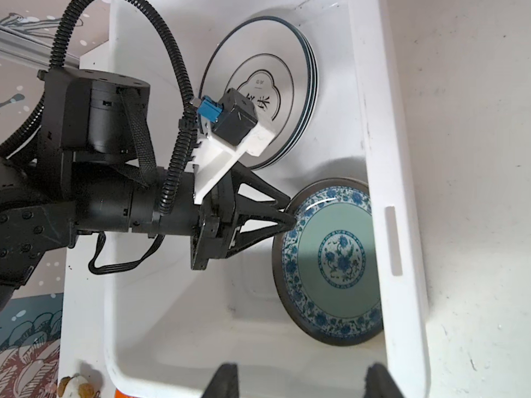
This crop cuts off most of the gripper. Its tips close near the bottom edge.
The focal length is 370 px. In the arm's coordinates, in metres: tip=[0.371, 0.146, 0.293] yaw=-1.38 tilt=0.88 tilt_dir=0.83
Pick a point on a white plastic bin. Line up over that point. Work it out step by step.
White plastic bin: pixel (379, 77)
Going straight down, the gripper lands at: (485, 289)
Gap right in the picture ≈ -0.024 m
Gap up in the picture ≈ 0.131 m
Picture right, in the arm's axes = (cos(yaw), sin(yaw)) = (cos(-1.38), sin(-1.38)) = (0.190, -0.982)
Picture up, in the arm's axes = (-sin(yaw), cos(yaw)) = (0.982, 0.190)
Move = gap right × picture right + gap up × picture up = -0.024 × (0.190, -0.982) + 0.131 × (0.982, 0.190) = (0.124, 0.048) m
New position = tip + move = (0.371, 0.146) + (0.124, 0.048) = (0.495, 0.194) m
Length of the move = √(0.124² + 0.048²) = 0.133 m
Already lined up (within 0.02 m)? 0.133 ≥ 0.02, so no
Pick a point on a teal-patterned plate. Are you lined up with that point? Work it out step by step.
Teal-patterned plate: pixel (336, 258)
Going straight down, the gripper lands at: (485, 289)
Gap right in the picture ≈ -0.131 m
Gap up in the picture ≈ 0.023 m
Picture right, in the arm's axes = (cos(yaw), sin(yaw)) = (cos(-1.38), sin(-1.38)) = (0.190, -0.982)
Picture up, in the arm's axes = (-sin(yaw), cos(yaw)) = (0.982, 0.190)
Move = gap right × picture right + gap up × picture up = -0.131 × (0.190, -0.982) + 0.023 × (0.982, 0.190) = (-0.002, 0.133) m
New position = tip + move = (0.371, 0.146) + (-0.002, 0.133) = (0.369, 0.279) m
Length of the move = √((-0.002)² + 0.133²) = 0.133 m
Lined up (within 0.02 m)? 0.133 ≥ 0.02, so no
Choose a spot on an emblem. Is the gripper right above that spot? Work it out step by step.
Emblem: pixel (260, 77)
Going straight down, the gripper lands at: (485, 289)
Gap right in the picture ≈ -0.227 m
Gap up in the picture ≈ 0.230 m
Picture right, in the arm's axes = (cos(yaw), sin(yaw)) = (cos(-1.38), sin(-1.38)) = (0.190, -0.982)
Picture up, in the arm's axes = (-sin(yaw), cos(yaw)) = (0.982, 0.190)
Move = gap right × picture right + gap up × picture up = -0.227 × (0.190, -0.982) + 0.230 × (0.982, 0.190) = (0.183, 0.267) m
New position = tip + move = (0.371, 0.146) + (0.183, 0.267) = (0.554, 0.413) m
Length of the move = √(0.183² + 0.267²) = 0.324 m
Lined up (within 0.02 m)? 0.324 ≥ 0.02, so no
